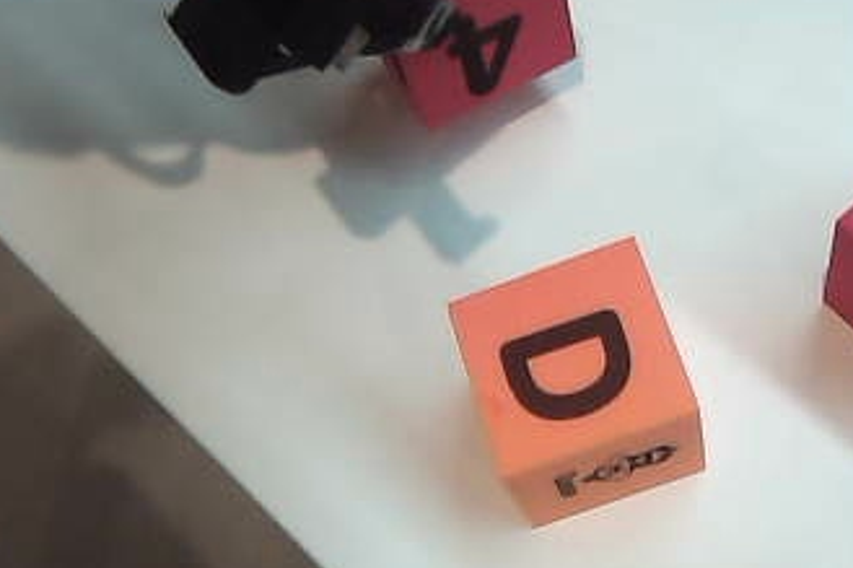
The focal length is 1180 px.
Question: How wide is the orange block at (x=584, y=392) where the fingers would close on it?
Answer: 5.0 cm

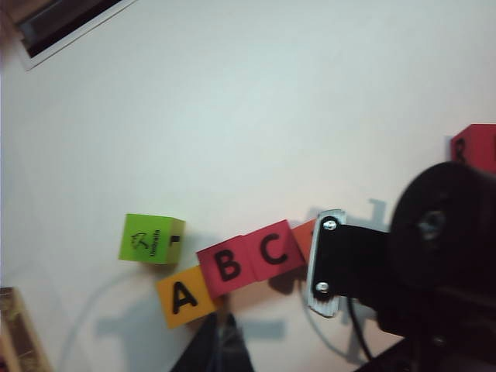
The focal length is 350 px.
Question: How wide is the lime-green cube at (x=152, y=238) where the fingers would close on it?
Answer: 6.6 cm

